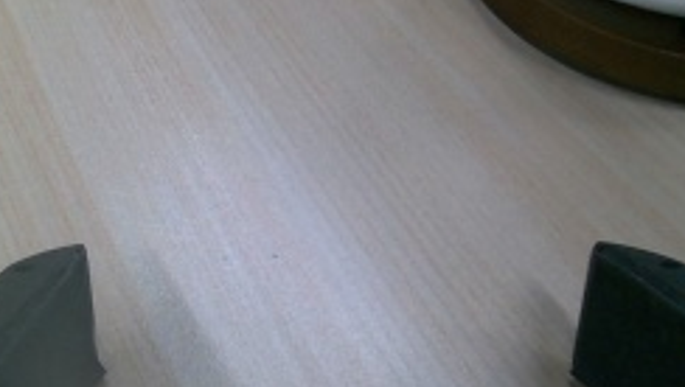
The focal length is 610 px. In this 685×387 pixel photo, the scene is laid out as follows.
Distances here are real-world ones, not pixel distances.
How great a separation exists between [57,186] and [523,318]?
0.090 metres

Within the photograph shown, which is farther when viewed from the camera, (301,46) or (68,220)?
(301,46)

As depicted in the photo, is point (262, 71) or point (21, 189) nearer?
point (21, 189)

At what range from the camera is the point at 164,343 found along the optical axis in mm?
100

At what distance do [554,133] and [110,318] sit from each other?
95 mm

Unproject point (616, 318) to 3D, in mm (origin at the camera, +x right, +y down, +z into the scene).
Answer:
(36, 17, 83)

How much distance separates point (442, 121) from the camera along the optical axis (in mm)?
131

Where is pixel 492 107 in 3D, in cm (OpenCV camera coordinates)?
(3.1, -1.8, 13.4)

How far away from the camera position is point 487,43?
0.144 m

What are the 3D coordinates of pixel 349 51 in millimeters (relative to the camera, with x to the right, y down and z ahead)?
(1, -31, 140)

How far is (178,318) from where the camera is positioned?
0.336 ft

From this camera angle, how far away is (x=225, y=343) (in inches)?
3.97

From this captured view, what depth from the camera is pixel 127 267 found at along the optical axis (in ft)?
0.350

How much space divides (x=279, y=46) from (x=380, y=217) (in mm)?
48

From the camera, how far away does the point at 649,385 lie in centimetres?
7.7

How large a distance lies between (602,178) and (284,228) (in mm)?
63

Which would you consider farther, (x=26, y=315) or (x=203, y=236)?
(x=203, y=236)

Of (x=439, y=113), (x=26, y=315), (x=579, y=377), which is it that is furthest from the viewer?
(x=439, y=113)

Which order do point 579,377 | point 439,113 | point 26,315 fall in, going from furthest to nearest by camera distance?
point 439,113 → point 579,377 → point 26,315

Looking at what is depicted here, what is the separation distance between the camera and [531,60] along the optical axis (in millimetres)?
142

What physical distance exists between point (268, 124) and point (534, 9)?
0.204 feet

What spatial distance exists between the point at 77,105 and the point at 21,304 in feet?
0.224

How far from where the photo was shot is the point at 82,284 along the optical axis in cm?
8.1
